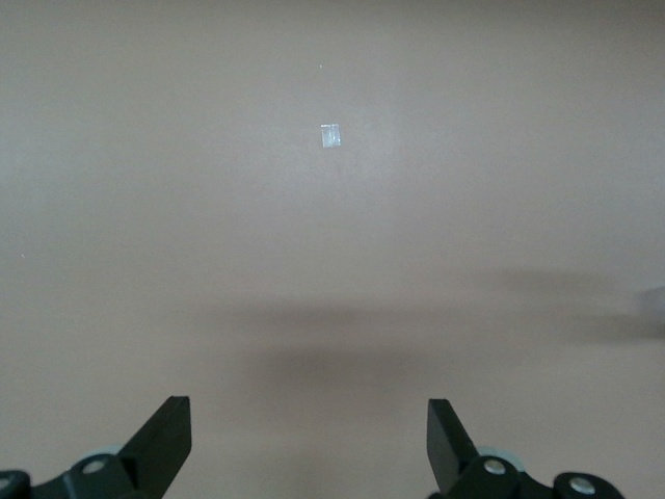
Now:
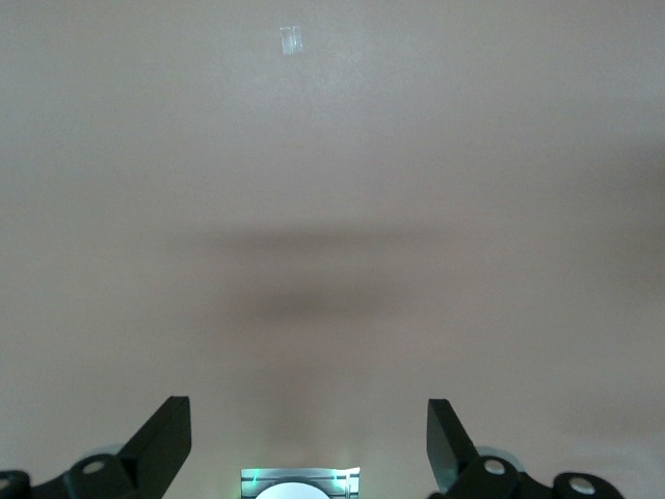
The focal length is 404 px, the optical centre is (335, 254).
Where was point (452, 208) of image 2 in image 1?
[477, 286]
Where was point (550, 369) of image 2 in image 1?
[585, 457]
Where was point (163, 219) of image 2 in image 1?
[203, 290]
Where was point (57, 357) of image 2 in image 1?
[86, 422]
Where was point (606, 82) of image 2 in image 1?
[617, 174]
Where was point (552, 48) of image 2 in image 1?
[564, 144]
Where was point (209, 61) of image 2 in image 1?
[257, 152]
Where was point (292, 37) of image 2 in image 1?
[331, 133]
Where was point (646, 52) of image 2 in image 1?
[651, 150]
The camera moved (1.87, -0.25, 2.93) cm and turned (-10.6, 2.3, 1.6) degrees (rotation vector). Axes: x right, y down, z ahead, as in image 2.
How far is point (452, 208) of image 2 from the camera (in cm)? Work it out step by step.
Same point in image 1: (477, 286)
Lens distortion: small
Without the rotation = (477, 286) rotated by (10.6, -2.3, -1.6) degrees = (459, 207)
Shift in x = 459 - 452 = 7 px, too small to triangulate
Depth ≈ 54.3 cm
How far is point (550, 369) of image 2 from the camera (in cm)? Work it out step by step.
Same point in image 1: (585, 457)
Lens distortion: small
Without the rotation = (585, 457) rotated by (10.6, -2.3, -1.6) degrees = (551, 361)
Shift in y = 361 - 369 = -8 px, too small to triangulate
Depth ≈ 61.6 cm
